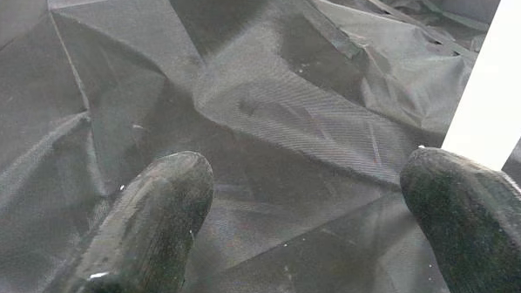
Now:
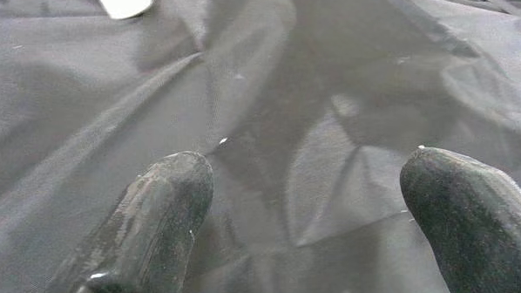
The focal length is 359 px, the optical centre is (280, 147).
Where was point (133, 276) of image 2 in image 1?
on the gripper
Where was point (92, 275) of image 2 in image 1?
on the gripper
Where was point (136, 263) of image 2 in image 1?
on the gripper
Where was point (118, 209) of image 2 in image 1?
on the gripper
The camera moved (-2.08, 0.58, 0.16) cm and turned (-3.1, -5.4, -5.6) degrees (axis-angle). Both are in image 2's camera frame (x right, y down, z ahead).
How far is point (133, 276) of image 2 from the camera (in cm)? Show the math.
Same point in image 1: it moves with the camera, so can't triangulate
Estimated depth ≈ 5.9 cm
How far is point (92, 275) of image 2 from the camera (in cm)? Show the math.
Same point in image 1: it moves with the camera, so can't triangulate
Estimated depth ≈ 5.6 cm
